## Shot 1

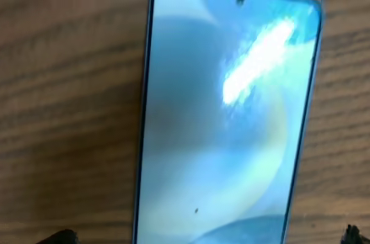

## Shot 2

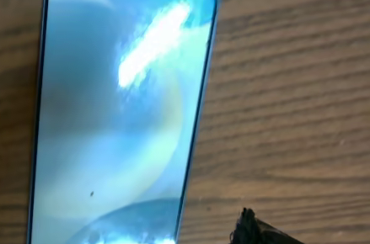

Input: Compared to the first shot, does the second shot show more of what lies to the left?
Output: No
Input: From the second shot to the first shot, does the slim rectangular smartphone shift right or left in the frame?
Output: Right
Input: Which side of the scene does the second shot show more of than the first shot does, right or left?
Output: Right
